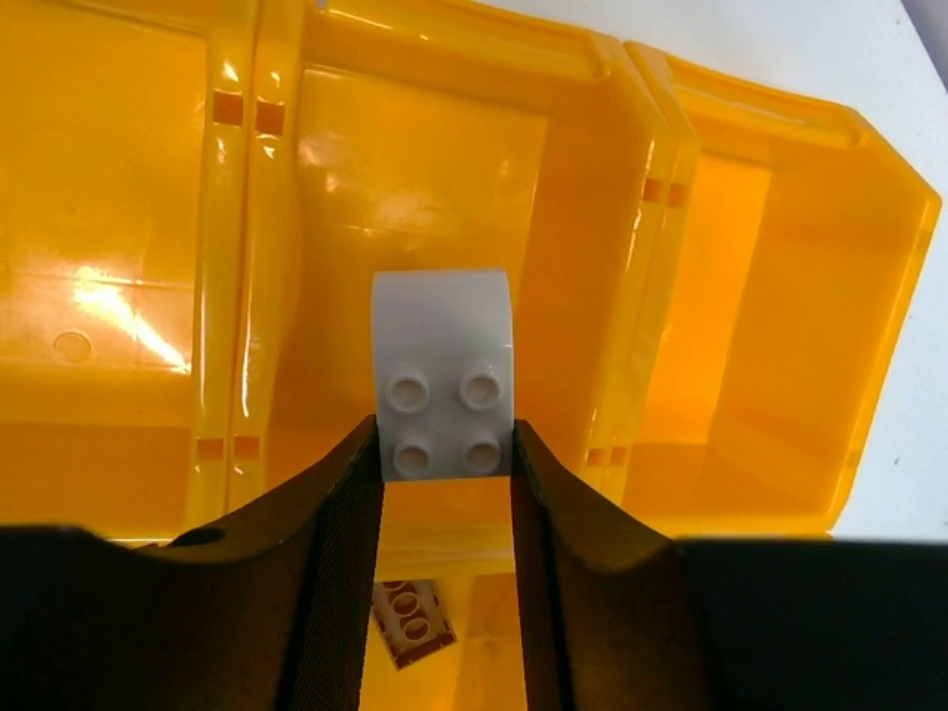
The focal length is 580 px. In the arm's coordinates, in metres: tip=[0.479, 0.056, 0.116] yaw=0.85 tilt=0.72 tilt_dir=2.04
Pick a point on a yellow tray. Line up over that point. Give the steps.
Yellow tray: at (741, 283)
Where the gripper would land: (448, 428)
Gap right in the image ~ 0.175 m
Gap up in the image ~ 0.026 m
Image right, in the arm's axes = (cos(yaw), sin(yaw)) = (cos(0.85), sin(0.85)) = (0.660, 0.751)
Image up, in the arm's axes = (-sin(yaw), cos(yaw)) = (-0.751, 0.660)
Move = gap right * image right + gap up * image up = 0.175 * (0.660, 0.751) + 0.026 * (-0.751, 0.660) = (0.096, 0.149) m
Target = tip + move = (0.479, 0.056) + (0.096, 0.149) = (0.575, 0.205) m
Length of the move = sqrt(0.096**2 + 0.149**2) = 0.177 m
Already lined up (within 0.02 m)? 0.177 >= 0.02, so no
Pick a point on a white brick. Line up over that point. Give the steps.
White brick: at (442, 357)
Where the gripper would land: (448, 428)
Gap right in the image ~ -0.005 m
Gap up in the image ~ 0.022 m
Image right, in the arm's axes = (cos(yaw), sin(yaw)) = (cos(0.85), sin(0.85)) = (0.660, 0.751)
Image up, in the arm's axes = (-sin(yaw), cos(yaw)) = (-0.751, 0.660)
Move = gap right * image right + gap up * image up = -0.005 * (0.660, 0.751) + 0.022 * (-0.751, 0.660) = (-0.020, 0.011) m
Target = tip + move = (0.479, 0.056) + (-0.020, 0.011) = (0.459, 0.067) m
Length of the move = sqrt((-0.020)**2 + 0.011**2) = 0.023 m
Already lined up (within 0.02 m)? 0.023 >= 0.02, so no
